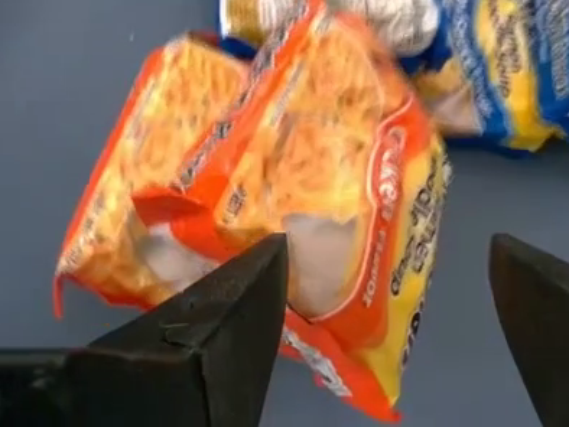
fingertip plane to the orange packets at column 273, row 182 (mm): 23
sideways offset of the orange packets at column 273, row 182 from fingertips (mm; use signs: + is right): -31
